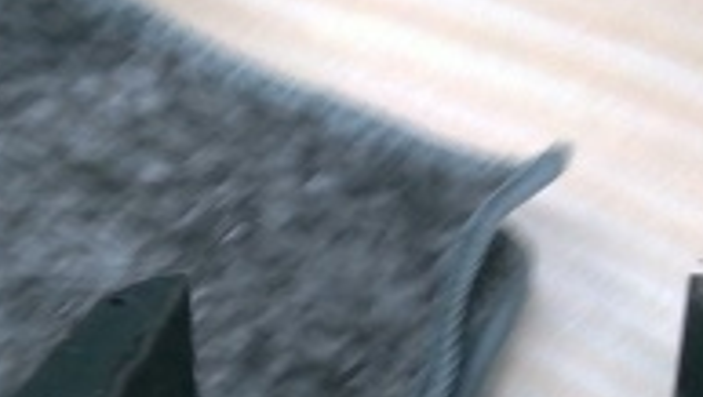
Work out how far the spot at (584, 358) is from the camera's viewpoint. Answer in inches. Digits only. 5.1
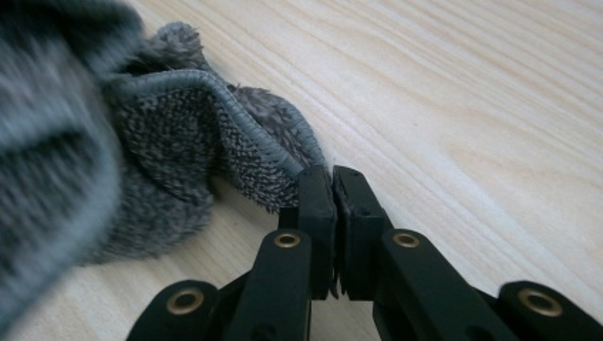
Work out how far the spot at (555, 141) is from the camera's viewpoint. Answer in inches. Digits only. 4.9
